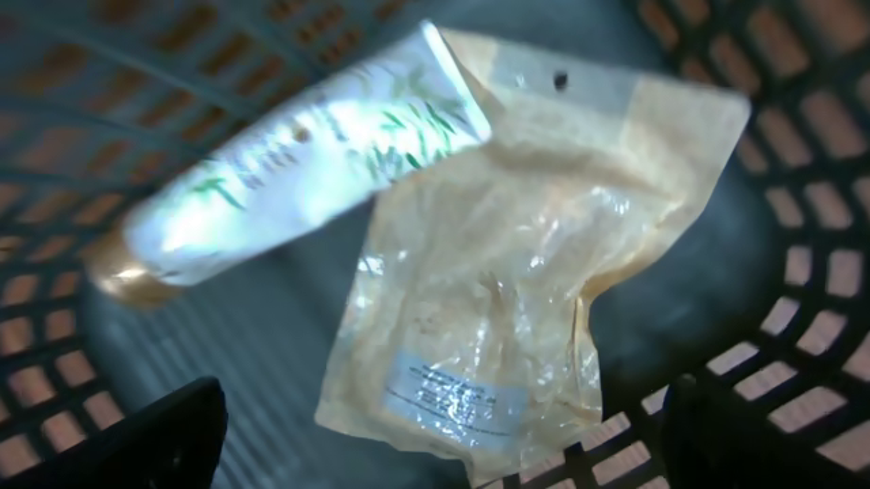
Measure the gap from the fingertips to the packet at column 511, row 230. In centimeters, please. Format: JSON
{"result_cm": 13}
